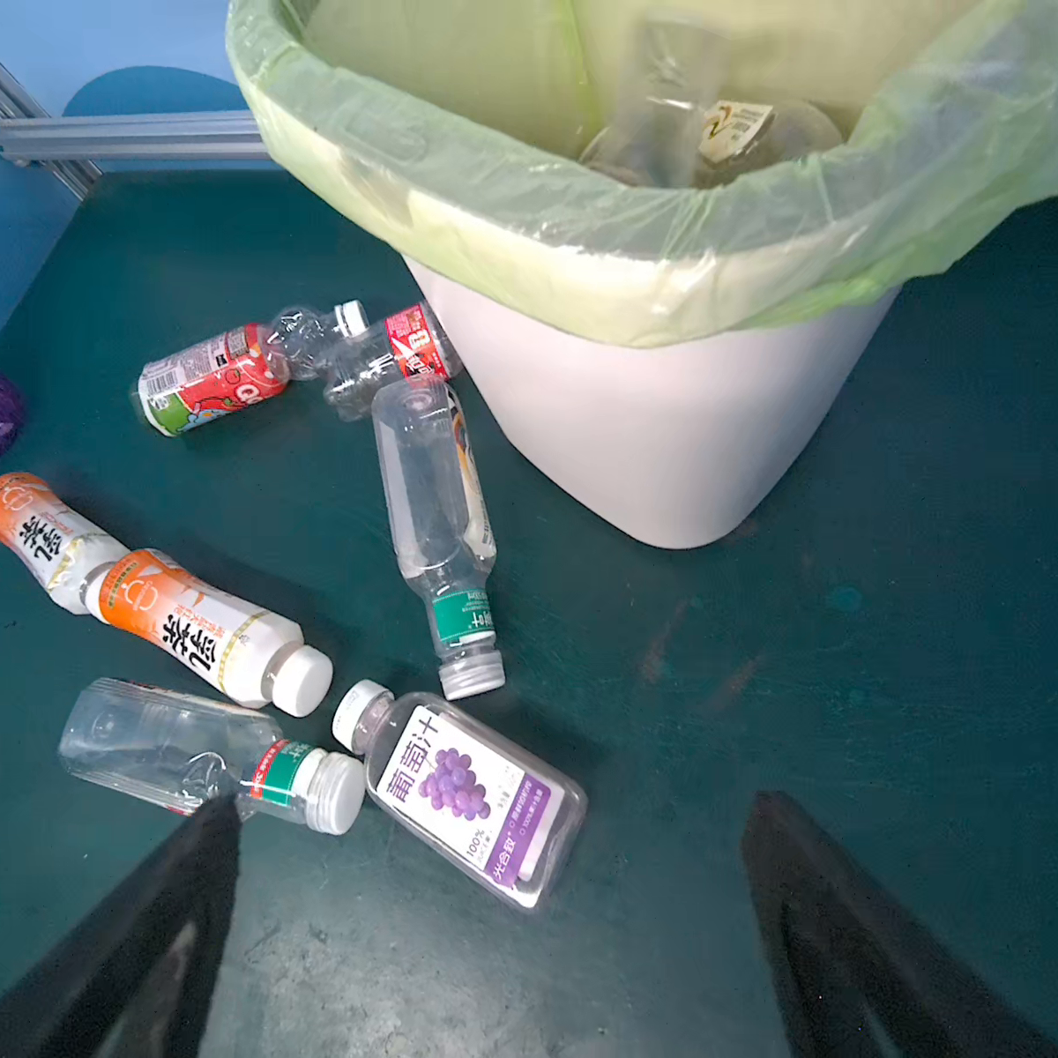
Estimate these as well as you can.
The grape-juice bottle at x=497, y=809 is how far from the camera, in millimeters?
327 millimeters.
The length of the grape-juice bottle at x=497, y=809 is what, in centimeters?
15.5 centimeters.
